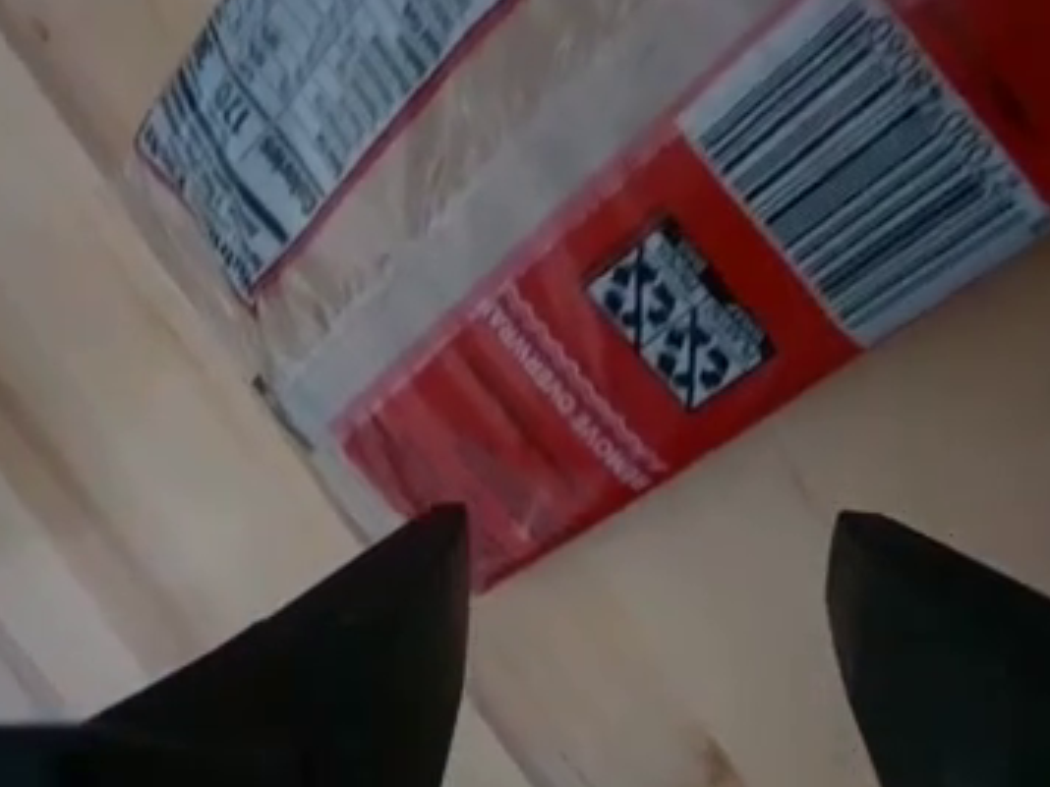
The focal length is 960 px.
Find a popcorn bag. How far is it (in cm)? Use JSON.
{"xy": [614, 119], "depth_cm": 14.0}
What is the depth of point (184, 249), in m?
0.18
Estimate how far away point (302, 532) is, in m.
0.19
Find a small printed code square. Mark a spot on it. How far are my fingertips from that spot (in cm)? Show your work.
Where the fingertips would meet: at (668, 560), depth ≈ 11.0 cm
Small printed code square: at (694, 334), depth ≈ 14.4 cm
Ahead = object depth − fingertip depth = 14.4 − 11.0 = 3.4 cm
Right of the fingertips ≈ 0.7 cm
Down from the fingertips ≈ -2.8 cm
Total distance = √(ahead² + right² + down²) = √(3.4² + 0.7² + (-2.8)²) = 4.5 cm
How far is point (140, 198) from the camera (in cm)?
18.2
